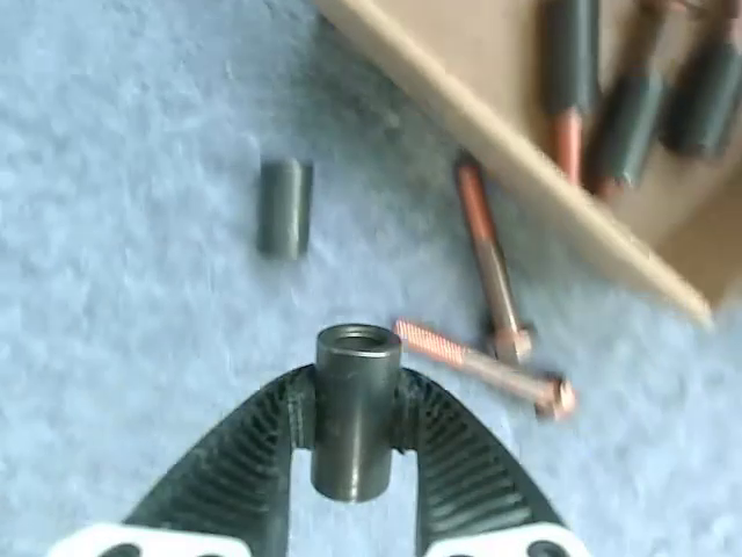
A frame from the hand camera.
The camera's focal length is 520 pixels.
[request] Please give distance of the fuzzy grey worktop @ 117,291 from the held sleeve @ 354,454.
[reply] About 13.2 centimetres
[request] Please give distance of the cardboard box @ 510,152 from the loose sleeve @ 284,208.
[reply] About 7.7 centimetres
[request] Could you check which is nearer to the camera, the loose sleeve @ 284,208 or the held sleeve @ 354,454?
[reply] The held sleeve
